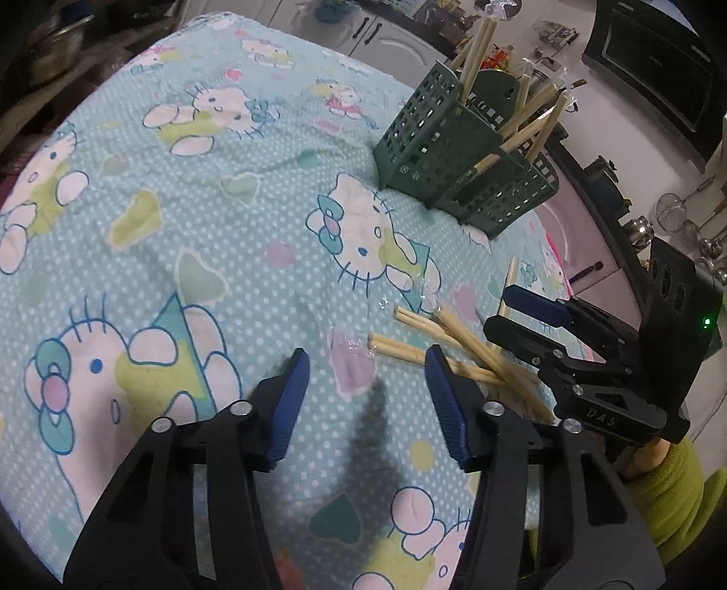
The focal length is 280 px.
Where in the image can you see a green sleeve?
(668, 494)

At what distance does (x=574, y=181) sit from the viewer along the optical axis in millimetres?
533

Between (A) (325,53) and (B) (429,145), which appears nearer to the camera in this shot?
(B) (429,145)

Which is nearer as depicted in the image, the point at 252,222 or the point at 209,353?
the point at 209,353

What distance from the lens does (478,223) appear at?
304 millimetres

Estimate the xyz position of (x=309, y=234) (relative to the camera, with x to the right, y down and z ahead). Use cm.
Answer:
(-3.4, -3.4, 17.0)

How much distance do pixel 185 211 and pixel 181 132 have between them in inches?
3.21

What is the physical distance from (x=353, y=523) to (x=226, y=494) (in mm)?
92

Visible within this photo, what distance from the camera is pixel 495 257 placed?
11.86 inches

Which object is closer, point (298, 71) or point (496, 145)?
point (496, 145)

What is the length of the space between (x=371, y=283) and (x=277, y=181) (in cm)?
9.6

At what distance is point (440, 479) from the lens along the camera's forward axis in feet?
0.447

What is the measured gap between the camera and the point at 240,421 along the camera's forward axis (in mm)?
70

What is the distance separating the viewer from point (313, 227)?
0.175 metres

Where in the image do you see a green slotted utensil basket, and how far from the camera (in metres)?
(435, 150), 0.212 metres

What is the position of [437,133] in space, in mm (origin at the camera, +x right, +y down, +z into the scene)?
(60, -126, 195)

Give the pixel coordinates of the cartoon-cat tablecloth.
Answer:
(191, 191)

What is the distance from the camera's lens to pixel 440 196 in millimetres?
258

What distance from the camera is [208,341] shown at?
11.1 cm

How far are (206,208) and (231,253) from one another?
0.035 m
